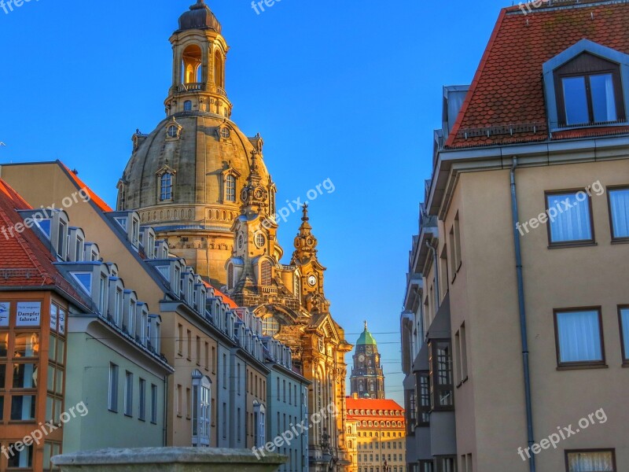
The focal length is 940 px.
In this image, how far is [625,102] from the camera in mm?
19531

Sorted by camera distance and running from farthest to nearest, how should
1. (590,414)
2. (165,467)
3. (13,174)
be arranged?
(13,174), (590,414), (165,467)

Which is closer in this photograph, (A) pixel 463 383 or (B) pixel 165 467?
(B) pixel 165 467

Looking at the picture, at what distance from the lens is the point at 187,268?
1709 inches

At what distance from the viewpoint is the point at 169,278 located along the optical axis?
39031 millimetres

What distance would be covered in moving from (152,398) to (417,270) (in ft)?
35.7

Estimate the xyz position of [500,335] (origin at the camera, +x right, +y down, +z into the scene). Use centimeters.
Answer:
(375, 201, 1895)

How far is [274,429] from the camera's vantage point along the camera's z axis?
217 feet

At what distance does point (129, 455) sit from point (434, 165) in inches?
587

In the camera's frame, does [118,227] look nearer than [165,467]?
No

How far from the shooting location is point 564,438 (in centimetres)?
1812

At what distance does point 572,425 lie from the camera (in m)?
18.2

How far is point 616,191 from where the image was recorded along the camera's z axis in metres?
19.4

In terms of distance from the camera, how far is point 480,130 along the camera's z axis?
20016 mm

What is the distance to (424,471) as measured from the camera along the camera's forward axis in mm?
32906

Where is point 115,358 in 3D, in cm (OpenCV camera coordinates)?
(-623, 382, 2934)

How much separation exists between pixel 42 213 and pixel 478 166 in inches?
591

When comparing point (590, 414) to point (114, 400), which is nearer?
point (590, 414)

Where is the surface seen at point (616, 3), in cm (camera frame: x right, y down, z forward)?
(697, -537, 2172)

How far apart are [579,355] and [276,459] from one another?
10.7 metres

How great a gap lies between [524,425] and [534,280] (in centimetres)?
293

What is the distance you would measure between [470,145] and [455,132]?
1.80 feet

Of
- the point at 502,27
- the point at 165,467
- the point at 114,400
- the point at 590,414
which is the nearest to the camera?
the point at 165,467
